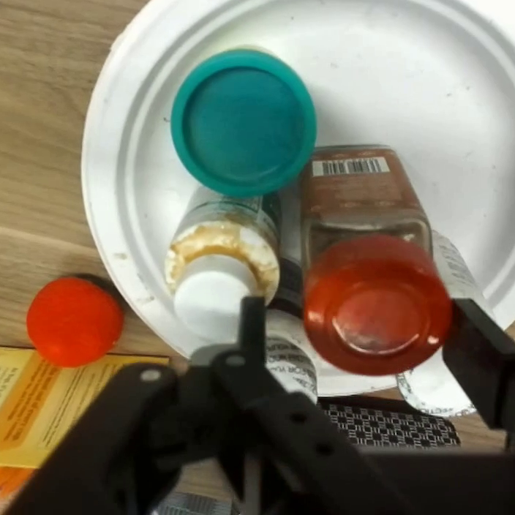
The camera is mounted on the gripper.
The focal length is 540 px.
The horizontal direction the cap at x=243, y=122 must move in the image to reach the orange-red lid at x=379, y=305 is right.
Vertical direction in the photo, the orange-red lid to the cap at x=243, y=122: up.
